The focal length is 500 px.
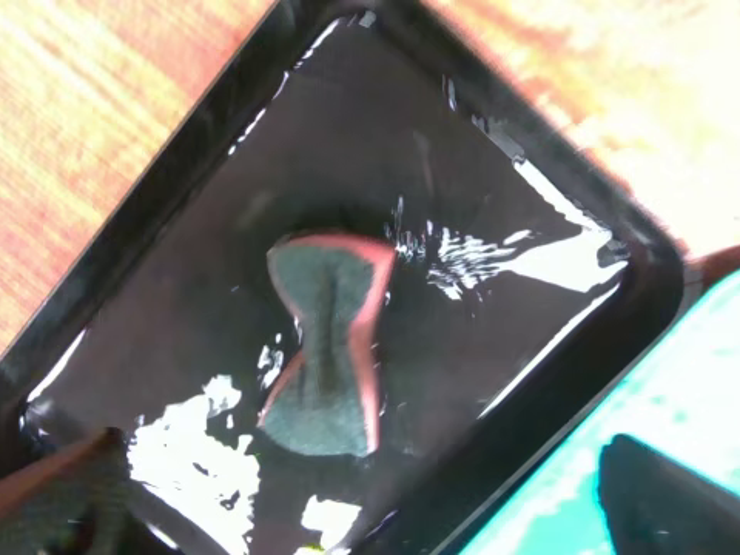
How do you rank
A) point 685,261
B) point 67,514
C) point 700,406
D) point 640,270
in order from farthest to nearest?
point 700,406, point 640,270, point 685,261, point 67,514

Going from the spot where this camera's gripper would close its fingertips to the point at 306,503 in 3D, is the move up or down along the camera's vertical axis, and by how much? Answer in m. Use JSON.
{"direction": "down", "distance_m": 0.079}

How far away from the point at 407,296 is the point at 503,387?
62mm

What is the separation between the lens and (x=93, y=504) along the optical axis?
8.2 cm

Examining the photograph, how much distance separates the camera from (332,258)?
20.1 cm

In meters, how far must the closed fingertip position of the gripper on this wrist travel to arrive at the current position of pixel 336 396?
0.120

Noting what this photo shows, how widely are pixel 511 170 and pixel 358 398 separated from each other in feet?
0.391

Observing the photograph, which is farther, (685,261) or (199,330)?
(199,330)

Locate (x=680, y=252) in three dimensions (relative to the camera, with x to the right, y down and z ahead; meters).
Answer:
(0.113, -0.009, 0.181)

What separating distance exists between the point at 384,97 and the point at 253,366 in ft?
0.449

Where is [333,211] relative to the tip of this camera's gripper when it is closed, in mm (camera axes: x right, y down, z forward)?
(-15, -63, 131)

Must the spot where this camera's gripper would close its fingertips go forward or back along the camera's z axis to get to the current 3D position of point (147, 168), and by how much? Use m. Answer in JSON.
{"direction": "forward", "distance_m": 0.091}

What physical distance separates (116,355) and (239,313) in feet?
0.214

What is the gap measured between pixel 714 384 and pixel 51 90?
1.092 feet

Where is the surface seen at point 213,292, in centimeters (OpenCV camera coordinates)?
(-7.3, 0.7, 23.3)

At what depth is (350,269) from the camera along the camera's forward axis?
201 mm

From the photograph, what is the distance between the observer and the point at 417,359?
9.24 inches

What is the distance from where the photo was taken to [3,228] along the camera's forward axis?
23.5 centimetres

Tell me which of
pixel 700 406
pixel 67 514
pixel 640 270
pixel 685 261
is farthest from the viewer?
pixel 700 406

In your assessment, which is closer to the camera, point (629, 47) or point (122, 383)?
point (629, 47)

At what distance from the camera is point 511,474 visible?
7.93 inches

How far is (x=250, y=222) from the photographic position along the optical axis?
0.228m

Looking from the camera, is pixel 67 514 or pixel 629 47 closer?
pixel 67 514

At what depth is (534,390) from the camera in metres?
0.227

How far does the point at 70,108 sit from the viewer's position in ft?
0.739

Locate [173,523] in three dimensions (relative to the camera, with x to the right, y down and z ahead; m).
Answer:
(-0.101, 0.126, 0.252)

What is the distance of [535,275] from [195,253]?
0.156m
